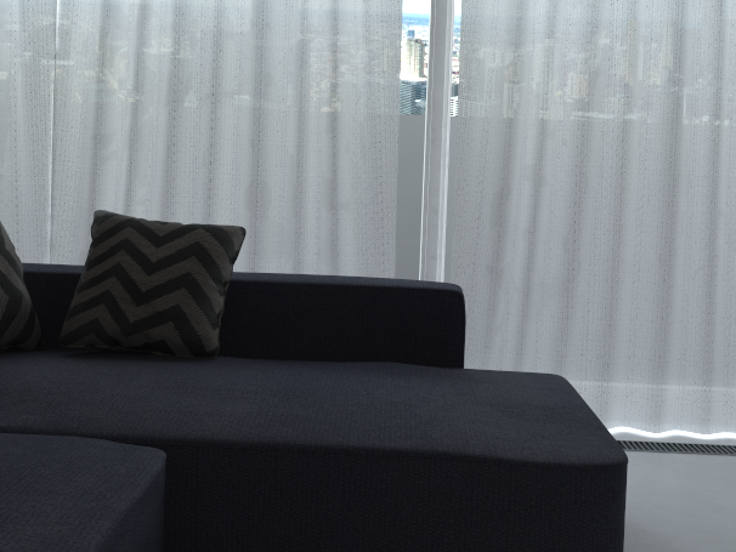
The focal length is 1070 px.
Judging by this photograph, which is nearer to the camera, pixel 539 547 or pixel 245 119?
pixel 539 547

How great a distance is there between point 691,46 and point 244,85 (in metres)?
1.41

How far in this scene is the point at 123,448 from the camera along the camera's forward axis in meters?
1.92

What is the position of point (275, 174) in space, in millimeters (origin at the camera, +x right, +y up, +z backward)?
(-299, 329, -3432)

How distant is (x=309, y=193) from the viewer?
3426mm

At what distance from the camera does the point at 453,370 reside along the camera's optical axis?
264cm

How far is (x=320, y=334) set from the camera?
2804 millimetres

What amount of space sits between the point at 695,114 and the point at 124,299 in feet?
6.10

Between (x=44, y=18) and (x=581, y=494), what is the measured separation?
234 cm

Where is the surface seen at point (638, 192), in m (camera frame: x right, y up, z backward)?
(0.85, 0.27, -3.38)

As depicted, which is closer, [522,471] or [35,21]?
[522,471]

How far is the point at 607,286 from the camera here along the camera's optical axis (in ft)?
11.0

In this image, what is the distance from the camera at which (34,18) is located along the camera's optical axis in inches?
133

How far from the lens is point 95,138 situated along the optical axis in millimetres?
3370

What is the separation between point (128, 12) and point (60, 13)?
0.70 feet

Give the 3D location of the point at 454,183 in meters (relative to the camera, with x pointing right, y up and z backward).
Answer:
(0.27, 0.29, -3.35)

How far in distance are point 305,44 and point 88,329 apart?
4.07 feet

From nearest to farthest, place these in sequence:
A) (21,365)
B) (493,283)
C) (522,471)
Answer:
(522,471) → (21,365) → (493,283)

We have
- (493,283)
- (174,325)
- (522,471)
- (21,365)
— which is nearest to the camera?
(522,471)

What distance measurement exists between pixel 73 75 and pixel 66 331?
1127 mm

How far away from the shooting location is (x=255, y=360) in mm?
2636

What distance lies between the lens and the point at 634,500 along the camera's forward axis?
8.96ft
